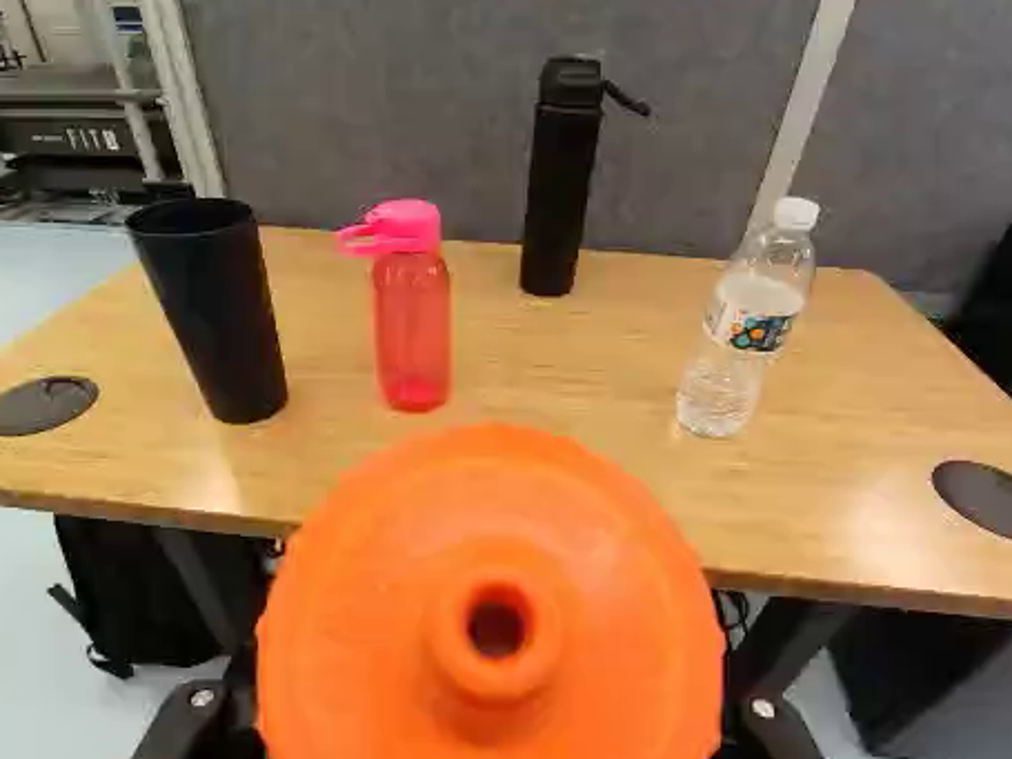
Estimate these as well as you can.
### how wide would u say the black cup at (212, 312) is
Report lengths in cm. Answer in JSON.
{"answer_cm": 7.7}

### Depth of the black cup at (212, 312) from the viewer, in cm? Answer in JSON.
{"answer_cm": 39.6}

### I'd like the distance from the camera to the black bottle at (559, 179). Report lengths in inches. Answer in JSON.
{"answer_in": 23.4}

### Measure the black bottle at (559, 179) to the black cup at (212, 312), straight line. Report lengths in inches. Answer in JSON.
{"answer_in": 15.9}

